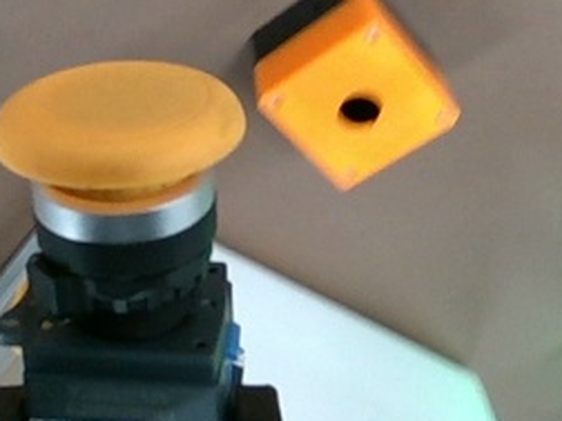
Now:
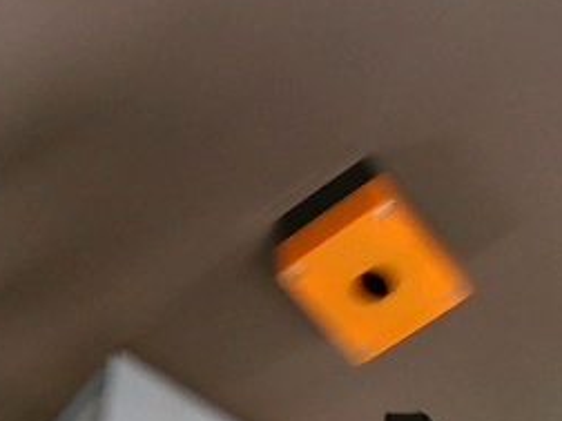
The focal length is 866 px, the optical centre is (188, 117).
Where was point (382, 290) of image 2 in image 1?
[368, 115]
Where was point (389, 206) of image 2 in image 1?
[373, 29]
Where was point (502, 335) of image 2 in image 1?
[491, 144]
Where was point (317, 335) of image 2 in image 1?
[296, 153]
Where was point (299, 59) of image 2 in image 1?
out of view
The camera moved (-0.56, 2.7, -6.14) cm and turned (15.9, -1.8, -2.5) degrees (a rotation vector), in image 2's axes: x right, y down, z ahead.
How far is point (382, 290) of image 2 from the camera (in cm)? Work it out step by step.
Match in image 1: (368, 115)
Lens distortion: small
With the camera's turn undone = (368, 115) rotated by (-15.9, 1.8, 2.5) degrees = (399, 371)
Parallax in y = 371 − 290 = 81 px
Pixels from centre = 371 − 117 = 254 px
Depth = (focal length × move down − pixels from centre × move ahead) / parallax = (866 × 2.7 − 254 × (-6.14)) / 81 = (2338.2 − (-1559.56)) / 81 = 3897.76 / 81 = 48.1 cm
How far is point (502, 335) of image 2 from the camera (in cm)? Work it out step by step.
Match in image 1: (491, 144)
Lens distortion: small
With the camera's turn undone = (491, 144) rotated by (-15.9, 1.8, 2.5) degrees = (532, 410)
Parallax in y = 410 − 335 = 75 px
Pixels from centre = 410 − 117 = 293 px
Depth = (focal length × move down − pixels from centre × move ahead) / parallax = (866 × 2.7 − 293 × (-6.14)) / 75 = (2338.2 − (-1799.02)) / 75 = 4137.22 / 75 = 55.2 cm
